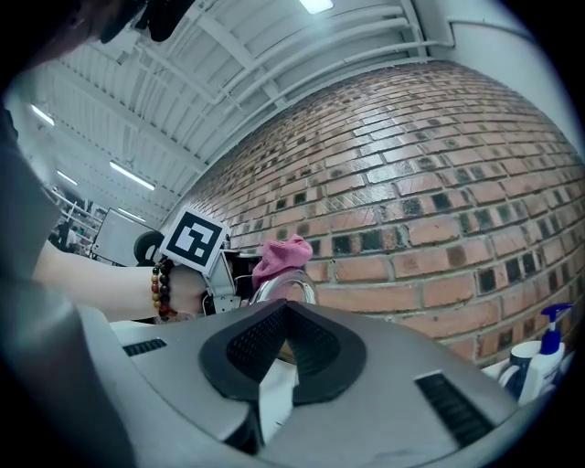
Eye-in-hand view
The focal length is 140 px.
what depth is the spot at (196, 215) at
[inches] ~5.8 inches.
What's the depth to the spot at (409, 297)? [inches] ~7.8 inches.
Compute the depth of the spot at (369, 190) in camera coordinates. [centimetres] ~32.4 centimetres.
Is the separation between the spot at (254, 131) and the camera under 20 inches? No.
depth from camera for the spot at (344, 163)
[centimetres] ~40.5 centimetres.
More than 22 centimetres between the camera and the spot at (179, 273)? No.
